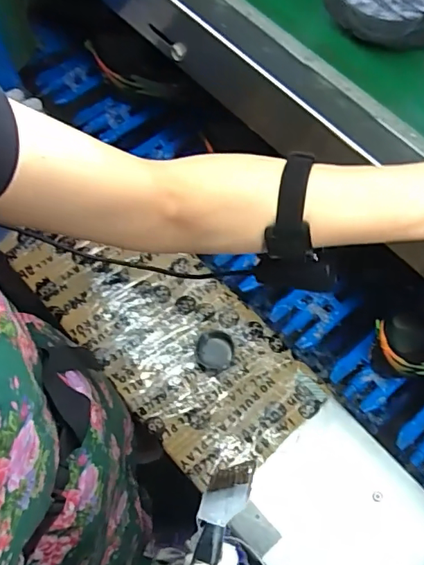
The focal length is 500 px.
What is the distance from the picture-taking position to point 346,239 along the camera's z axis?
0.397 metres

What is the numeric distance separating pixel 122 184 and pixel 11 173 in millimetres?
74

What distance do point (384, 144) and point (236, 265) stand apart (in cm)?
44.2

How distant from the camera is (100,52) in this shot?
0.999 metres

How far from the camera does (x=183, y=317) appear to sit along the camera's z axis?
31.13 inches

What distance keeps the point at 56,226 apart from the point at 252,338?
0.447 m

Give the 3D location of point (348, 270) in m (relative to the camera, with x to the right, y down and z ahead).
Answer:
(0.236, -0.017, 0.855)

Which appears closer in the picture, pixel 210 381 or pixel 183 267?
pixel 210 381

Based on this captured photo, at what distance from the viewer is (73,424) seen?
0.447 m

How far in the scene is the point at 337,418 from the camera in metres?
0.697

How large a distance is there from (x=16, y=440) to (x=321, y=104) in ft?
1.235

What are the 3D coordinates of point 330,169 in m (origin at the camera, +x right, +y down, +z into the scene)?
(0.093, -0.085, 0.401)

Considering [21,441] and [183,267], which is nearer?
[21,441]

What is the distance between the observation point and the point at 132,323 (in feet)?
2.604

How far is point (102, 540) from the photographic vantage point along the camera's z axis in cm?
54.8

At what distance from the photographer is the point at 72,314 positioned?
31.61 inches

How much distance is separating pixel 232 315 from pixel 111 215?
44.0 centimetres

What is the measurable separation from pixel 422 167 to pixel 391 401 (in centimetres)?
64.2

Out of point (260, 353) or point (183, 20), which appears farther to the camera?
point (260, 353)

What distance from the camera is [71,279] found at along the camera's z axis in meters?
0.835

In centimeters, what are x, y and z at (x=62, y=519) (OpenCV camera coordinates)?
(-13.8, 21.8, 43.6)

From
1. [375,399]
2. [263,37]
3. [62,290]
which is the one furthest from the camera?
[62,290]

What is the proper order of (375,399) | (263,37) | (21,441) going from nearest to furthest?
1. (21,441)
2. (263,37)
3. (375,399)
